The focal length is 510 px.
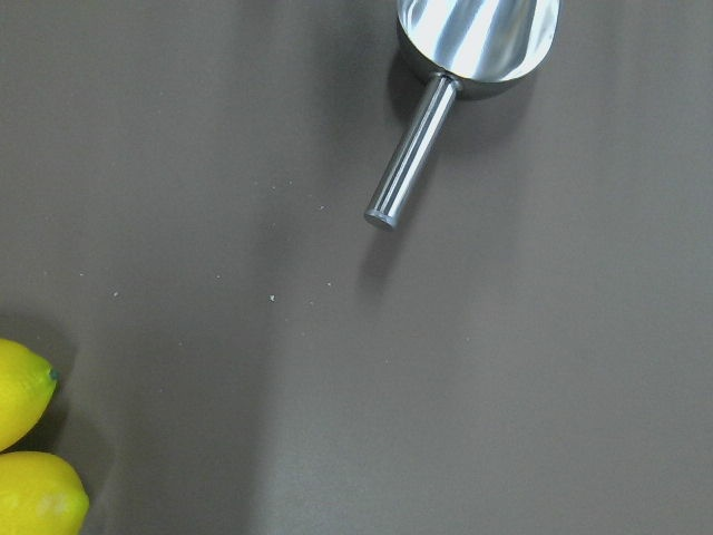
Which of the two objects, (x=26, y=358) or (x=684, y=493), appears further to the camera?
(x=684, y=493)

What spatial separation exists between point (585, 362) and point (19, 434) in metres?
0.343

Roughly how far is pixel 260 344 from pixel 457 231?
14.7 centimetres

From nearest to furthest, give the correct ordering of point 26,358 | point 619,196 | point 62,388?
point 26,358 → point 62,388 → point 619,196

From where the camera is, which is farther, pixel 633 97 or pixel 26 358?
pixel 633 97

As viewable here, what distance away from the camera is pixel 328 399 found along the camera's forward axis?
1.079 feet

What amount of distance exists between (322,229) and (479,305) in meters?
0.114

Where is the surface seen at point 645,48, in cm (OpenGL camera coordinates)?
(19.6, 14.8, -34.9)

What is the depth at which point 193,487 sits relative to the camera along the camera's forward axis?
322 mm

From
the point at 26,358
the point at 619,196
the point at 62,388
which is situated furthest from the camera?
the point at 619,196

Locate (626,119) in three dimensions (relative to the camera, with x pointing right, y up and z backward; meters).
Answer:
(0.181, 0.098, -0.346)

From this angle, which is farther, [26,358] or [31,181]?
[31,181]

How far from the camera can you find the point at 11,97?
329 mm

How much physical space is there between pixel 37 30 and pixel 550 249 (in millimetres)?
364

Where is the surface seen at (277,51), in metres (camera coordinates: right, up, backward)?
(-0.052, 0.141, -0.338)

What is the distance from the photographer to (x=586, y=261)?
0.340 meters

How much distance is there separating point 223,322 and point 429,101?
18.4cm

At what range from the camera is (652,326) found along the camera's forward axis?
1.115ft

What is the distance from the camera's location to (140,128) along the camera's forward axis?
13.06 inches

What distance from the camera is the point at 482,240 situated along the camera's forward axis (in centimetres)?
33.8

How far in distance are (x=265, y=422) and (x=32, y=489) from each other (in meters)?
0.127

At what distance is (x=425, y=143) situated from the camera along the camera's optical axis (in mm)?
288

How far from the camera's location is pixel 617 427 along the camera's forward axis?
336 millimetres
